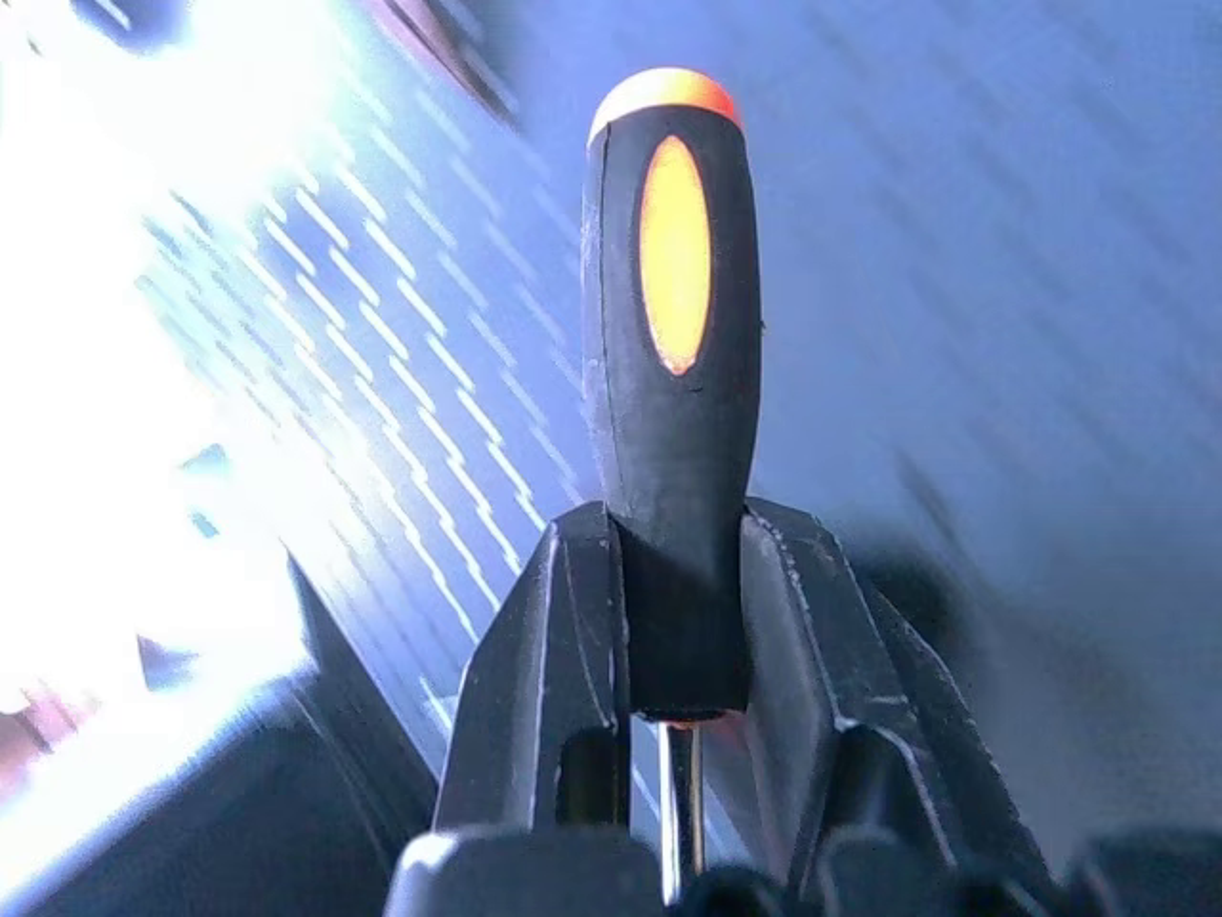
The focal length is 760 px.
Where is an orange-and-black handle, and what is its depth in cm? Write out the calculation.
Location: (669, 214)
Edge pixels: (672, 69), (672, 721)
Span in pixels = 721 - 69 = 652 px
True span ≈ 7.9 cm
Distance = focal length * true span / span in pixels = 760 * 7.9 / 652 = 9.2 cm
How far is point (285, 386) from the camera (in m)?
0.376
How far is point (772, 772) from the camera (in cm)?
7.4
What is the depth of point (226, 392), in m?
0.401
